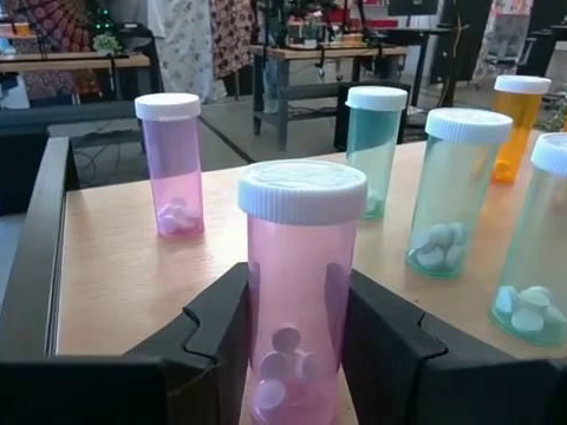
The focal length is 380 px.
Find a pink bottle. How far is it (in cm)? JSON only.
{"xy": [167, 110], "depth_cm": 14.7}
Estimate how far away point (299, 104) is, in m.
3.64
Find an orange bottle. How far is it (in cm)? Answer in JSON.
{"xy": [521, 90], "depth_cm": 21.0}
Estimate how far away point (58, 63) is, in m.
2.37
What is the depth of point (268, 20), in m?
3.14
